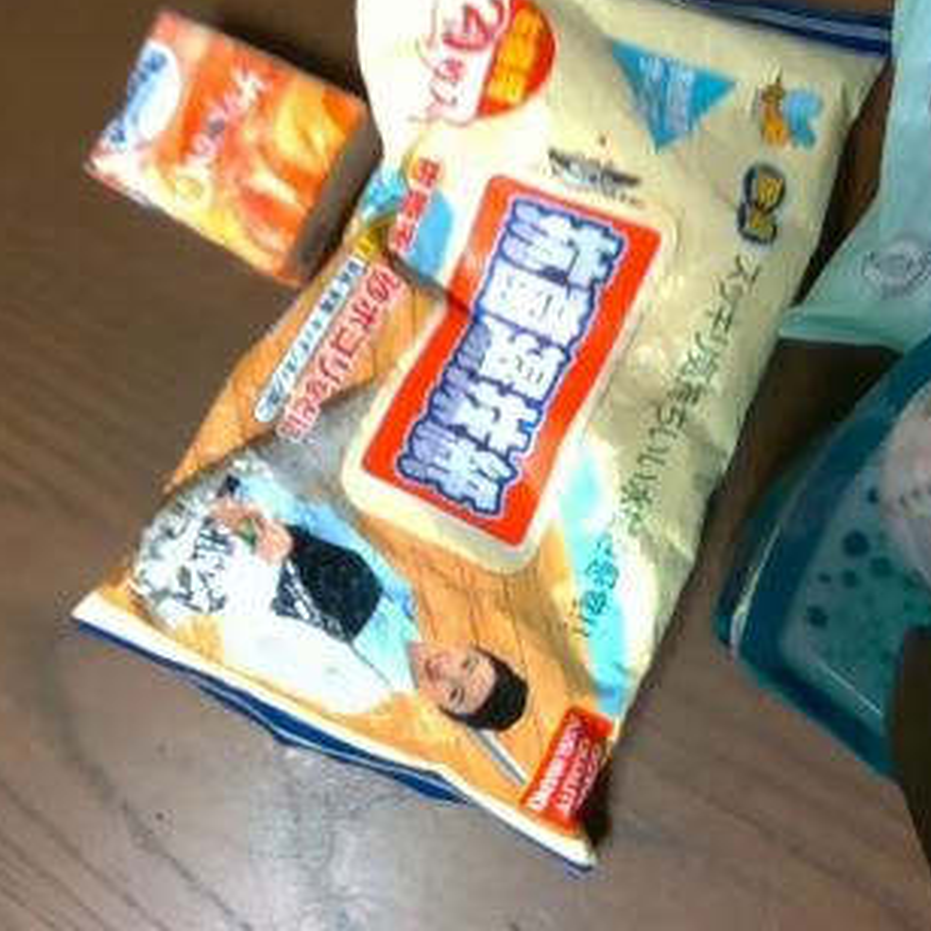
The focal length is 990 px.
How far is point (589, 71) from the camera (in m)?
0.22
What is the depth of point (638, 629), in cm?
22.3
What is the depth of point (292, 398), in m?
0.23
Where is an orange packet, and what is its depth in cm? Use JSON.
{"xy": [238, 141], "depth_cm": 26.8}
